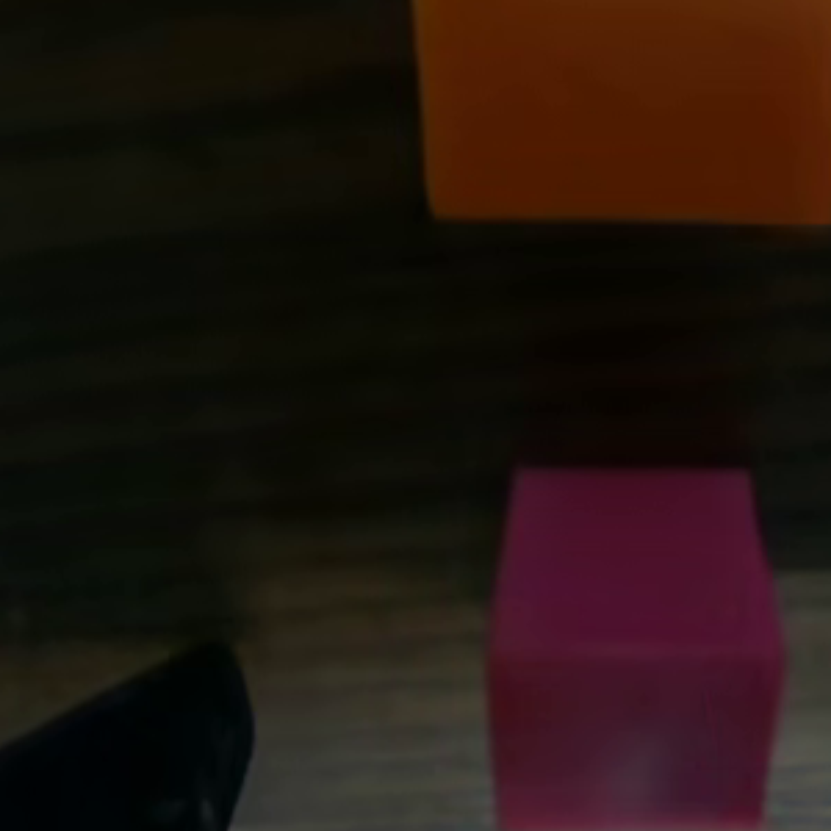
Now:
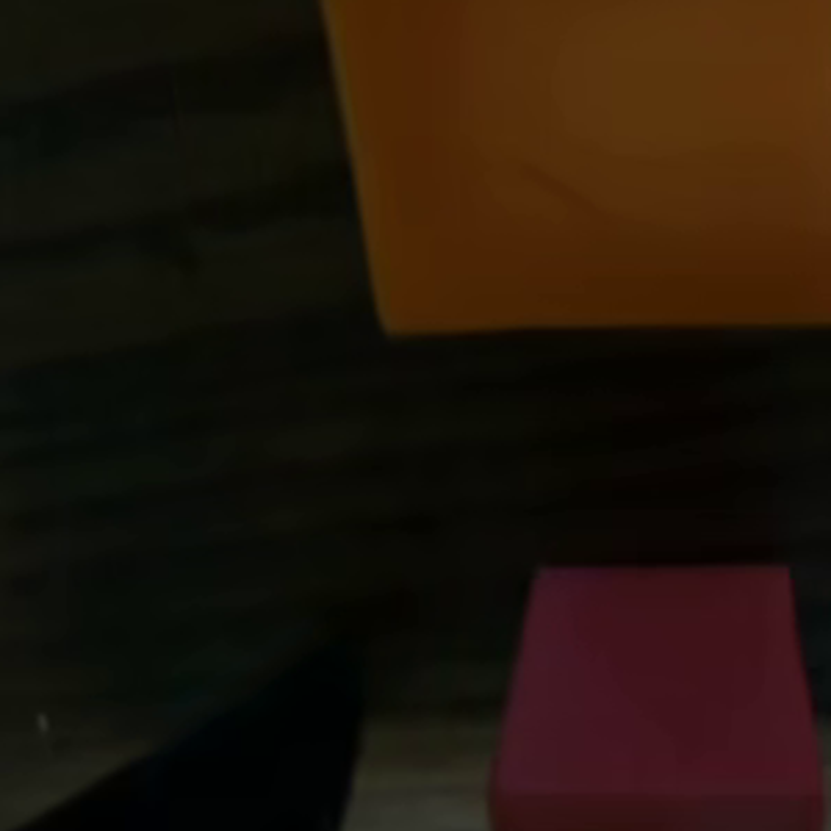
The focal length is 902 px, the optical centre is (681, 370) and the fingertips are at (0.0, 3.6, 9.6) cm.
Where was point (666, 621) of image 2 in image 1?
[640, 518]
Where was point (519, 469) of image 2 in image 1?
[503, 376]
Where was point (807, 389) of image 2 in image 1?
[782, 304]
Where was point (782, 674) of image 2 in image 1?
[753, 561]
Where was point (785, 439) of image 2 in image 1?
[760, 350]
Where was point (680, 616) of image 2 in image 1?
[653, 513]
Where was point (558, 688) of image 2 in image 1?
[541, 572]
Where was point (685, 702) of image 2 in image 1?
[662, 584]
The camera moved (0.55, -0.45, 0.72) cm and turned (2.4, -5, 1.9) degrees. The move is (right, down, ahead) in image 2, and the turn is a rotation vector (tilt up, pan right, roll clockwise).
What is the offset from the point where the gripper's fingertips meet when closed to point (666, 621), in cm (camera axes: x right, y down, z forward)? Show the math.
In image 1: (640, 518)
Lens distortion: small
With the camera's turn undone = (640, 518) rotated by (-2.4, 5, -1.9) degrees = (724, 557)
Shift in y = 557 − 621 = -64 px
Pixels from centre = 557 − 370 = 187 px
Depth = (focal length × move down − pixels from centre × move ahead) / shift = (902 × (-0.45) − 187 × 0.72) / (-64) = (-405.9 − 134.64) / (-64) = -540.54 / (-64) = 8.4 cm
Right of the camera = (x − centre x) × depth / focal length = (666 − 681) × 8.4 / 902 = -0.1 cm
Down from the camera = (y − centre y) × depth / focal length = (621 − 370) × 8.4 / 902 = 2.3 cm
Offset = (right, down, depth) − fingertips = (-0.1, 2.3, 8.4) − (0.0, 3.6, 9.6) = (-0.1, -1.3, -1.2) cm
If I closed now, would that point be between the fingertips? maybe
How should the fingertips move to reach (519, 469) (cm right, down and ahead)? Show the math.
In image 1: (503, 376)
Lens distortion: small
With the camera's turn undone = (503, 376) rotated by (-2.4, 5, -1.9) degrees = (584, 418)
Shift in x = 584 − 519 = 65 px
Pixels from centre = 584 − 681 = -97 px
Depth = (focal length × move right − pixels from centre × move ahead) / shift = (902 × 0.55 − (-97) × 0.72) / 65 = (496.1 − (-69.84)) / 65 = 565.94 / 65 = 8.7 cm
Right of the camera = (x − centre x) × depth / focal length = (519 − 681) × 8.7 / 902 = -1.6 cm
Down from the camera = (y − centre y) × depth / focal length = (469 − 370) × 8.7 / 902 = 1.0 cm
Offset = (right, down, depth) − fingertips = (-1.6, 1.0, 8.7) − (0.0, 3.6, 9.6) = (-1.6, -2.6, -0.9) cm
If I closed now, would that point be between the fingertips? no
